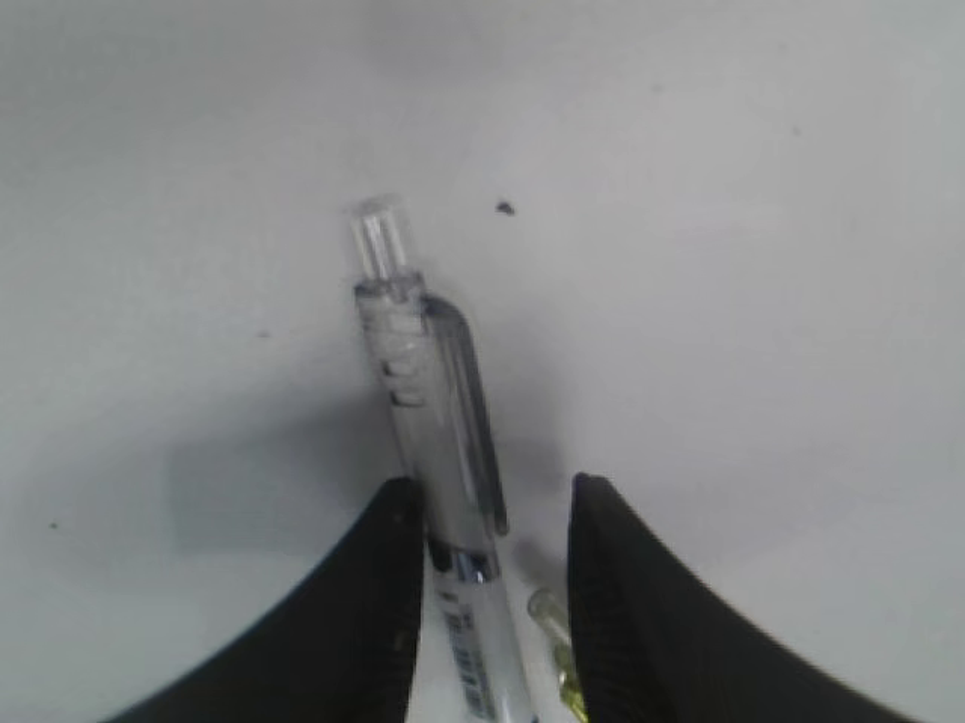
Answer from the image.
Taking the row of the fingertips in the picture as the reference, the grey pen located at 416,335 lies above it.
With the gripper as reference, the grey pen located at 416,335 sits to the left.
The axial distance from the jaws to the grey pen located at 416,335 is 0.6 cm.
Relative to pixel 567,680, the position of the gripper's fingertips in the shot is higher.
